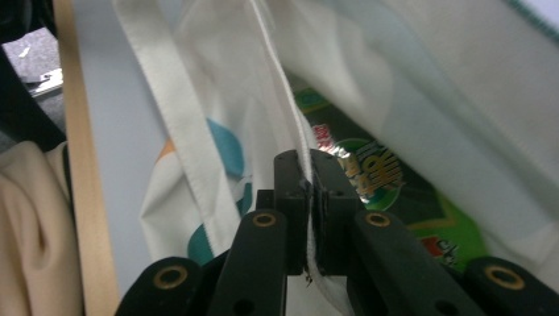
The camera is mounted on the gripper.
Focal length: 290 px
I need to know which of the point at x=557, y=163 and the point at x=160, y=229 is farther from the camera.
The point at x=160, y=229
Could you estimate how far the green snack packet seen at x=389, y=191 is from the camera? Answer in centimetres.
17 centimetres
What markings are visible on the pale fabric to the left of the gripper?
The pale fabric bears rounded teal or blue printed shapes, along with a small patch of orange.
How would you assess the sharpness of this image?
The image is rather soft and slightly blurred, so fine details are difficult to make out.
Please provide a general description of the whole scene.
A black gripper with brass-coloured fasteners holds the edge of a pale fabric item that resembles a bag, with a green packet visible within its folds. The fabric rests on a light grey surface with a wood-coloured edge. Beige cloth and dark objects are visible beyond that edge on the left.
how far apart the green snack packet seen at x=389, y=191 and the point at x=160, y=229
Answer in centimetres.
14 centimetres
